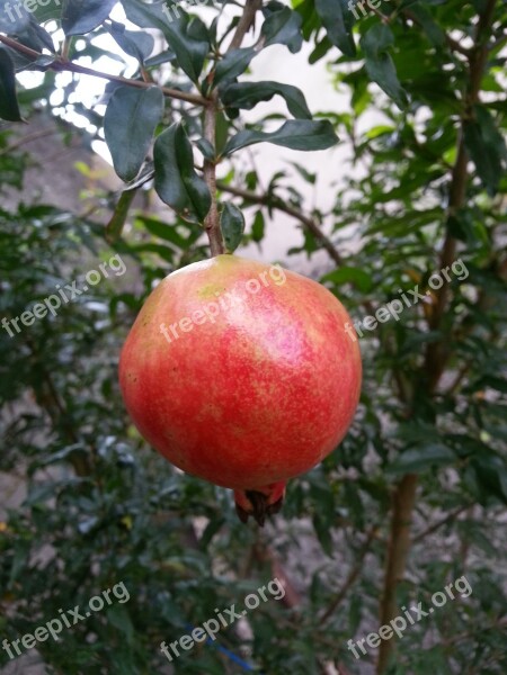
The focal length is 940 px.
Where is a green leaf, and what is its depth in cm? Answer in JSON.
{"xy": [288, 136], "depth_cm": 36.7}
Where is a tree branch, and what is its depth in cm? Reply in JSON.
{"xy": [397, 559], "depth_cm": 62.0}
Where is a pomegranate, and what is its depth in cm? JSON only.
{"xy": [241, 376], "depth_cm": 32.1}
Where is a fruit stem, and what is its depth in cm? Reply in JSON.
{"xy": [212, 179], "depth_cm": 35.5}
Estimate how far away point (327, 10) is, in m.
0.369
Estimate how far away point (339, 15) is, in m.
0.373
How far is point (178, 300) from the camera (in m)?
0.336
